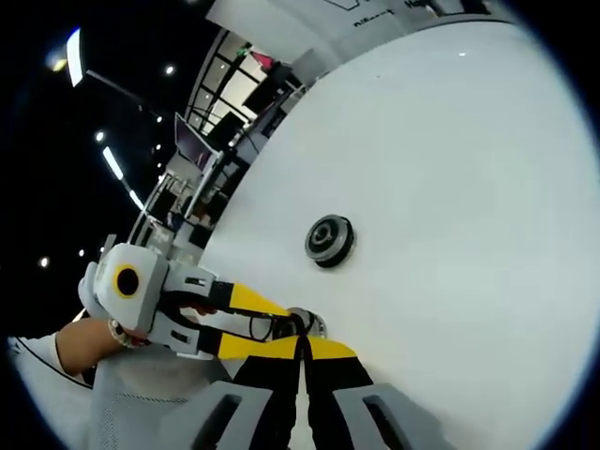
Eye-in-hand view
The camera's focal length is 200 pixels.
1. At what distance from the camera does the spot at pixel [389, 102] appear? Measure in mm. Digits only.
233
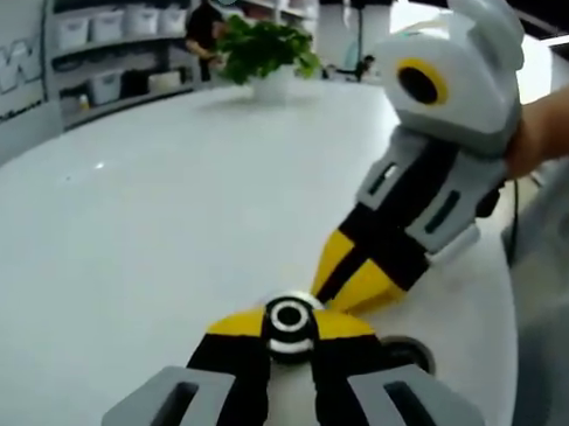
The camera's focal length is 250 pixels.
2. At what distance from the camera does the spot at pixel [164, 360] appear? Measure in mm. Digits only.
114
